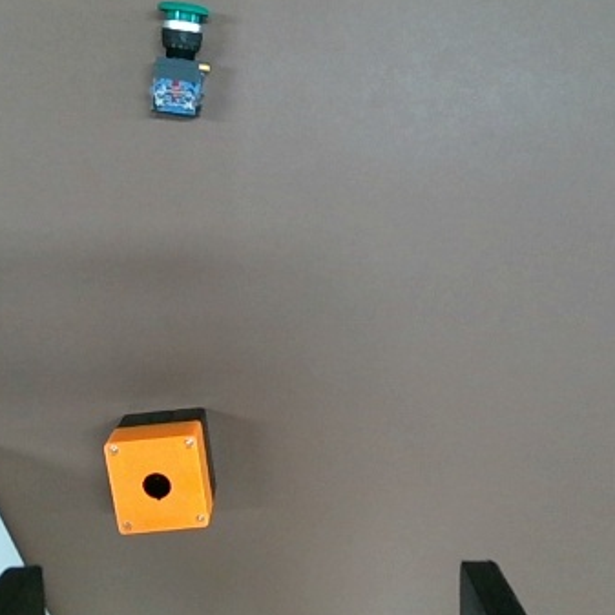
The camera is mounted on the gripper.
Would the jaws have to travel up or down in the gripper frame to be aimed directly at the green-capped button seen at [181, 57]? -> You'd move up.
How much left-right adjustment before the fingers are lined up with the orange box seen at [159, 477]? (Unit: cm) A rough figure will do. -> Close to 10 cm to the left.
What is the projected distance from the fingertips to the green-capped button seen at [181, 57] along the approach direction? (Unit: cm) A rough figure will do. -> Approx. 38 cm.
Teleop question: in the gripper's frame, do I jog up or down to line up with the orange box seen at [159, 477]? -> Shift down.
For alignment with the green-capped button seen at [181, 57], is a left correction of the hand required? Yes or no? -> Yes
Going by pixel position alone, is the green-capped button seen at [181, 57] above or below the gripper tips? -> The green-capped button seen at [181, 57] appears above the gripper tips in the photo.
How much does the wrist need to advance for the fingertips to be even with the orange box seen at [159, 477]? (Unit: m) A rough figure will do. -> Around 0.39 m forward.
